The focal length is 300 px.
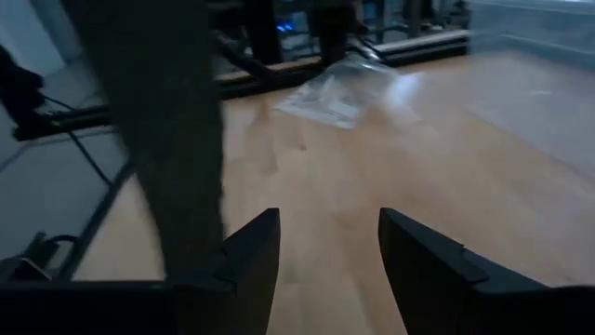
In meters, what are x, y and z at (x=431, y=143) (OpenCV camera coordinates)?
(0.162, -0.031, 0.368)

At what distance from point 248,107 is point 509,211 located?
42.8 centimetres

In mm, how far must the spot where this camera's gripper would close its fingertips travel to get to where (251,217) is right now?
208

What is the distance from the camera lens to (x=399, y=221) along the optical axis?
0.303ft

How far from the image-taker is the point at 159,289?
1.37 inches

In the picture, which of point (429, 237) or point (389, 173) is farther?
point (389, 173)

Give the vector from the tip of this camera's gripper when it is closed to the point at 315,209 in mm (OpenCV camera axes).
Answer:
(6, 22, 193)

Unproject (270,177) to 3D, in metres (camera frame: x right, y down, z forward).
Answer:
(-0.035, 0.009, 0.360)

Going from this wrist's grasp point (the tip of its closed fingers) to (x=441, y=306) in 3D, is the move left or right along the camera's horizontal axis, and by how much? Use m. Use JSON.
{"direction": "right", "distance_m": 0.021}

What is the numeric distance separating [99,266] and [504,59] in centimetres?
47.4

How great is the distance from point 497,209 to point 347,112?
9.91 inches

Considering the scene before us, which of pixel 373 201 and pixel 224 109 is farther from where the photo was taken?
pixel 224 109

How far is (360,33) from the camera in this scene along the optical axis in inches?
22.98

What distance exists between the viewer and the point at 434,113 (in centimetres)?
43.3

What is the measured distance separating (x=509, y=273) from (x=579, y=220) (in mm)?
263

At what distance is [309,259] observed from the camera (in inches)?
9.97

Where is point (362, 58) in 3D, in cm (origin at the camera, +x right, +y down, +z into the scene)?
(11.3, -20.0, 54.1)

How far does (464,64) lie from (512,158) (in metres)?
0.330

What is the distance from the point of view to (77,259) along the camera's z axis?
0.291m

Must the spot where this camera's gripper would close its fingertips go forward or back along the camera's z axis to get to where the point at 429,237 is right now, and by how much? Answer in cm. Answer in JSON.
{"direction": "back", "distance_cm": 2.9}

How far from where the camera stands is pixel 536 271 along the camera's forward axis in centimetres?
21.5

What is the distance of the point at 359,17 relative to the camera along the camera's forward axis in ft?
1.850

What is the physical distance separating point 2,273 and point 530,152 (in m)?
0.490

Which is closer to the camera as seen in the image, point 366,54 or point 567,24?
point 567,24

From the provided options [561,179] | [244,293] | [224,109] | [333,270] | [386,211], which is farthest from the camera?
[224,109]

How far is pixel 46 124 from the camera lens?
572 mm

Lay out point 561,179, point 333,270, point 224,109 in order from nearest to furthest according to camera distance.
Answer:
point 333,270 < point 561,179 < point 224,109
